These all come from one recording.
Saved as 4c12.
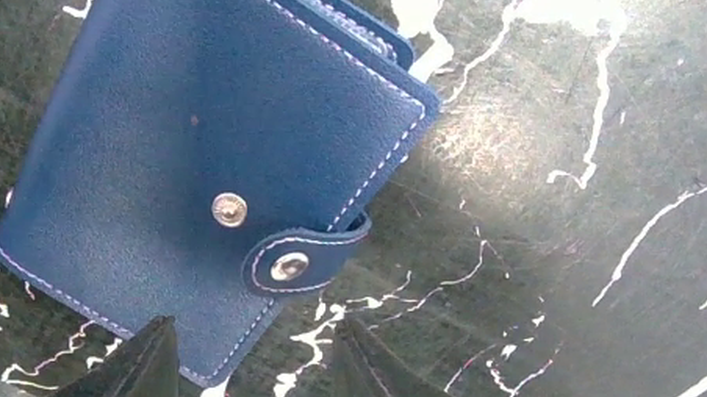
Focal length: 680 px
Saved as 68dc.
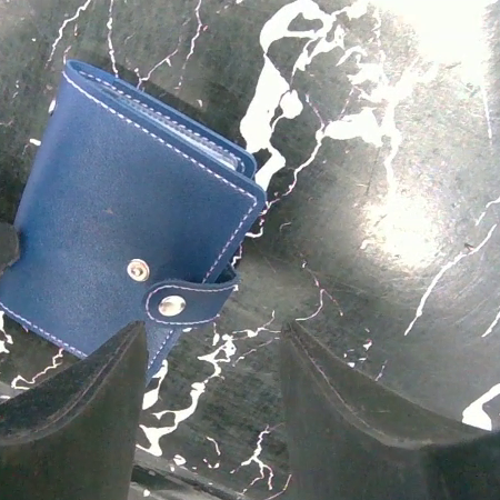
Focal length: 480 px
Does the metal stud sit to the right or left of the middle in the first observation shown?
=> left
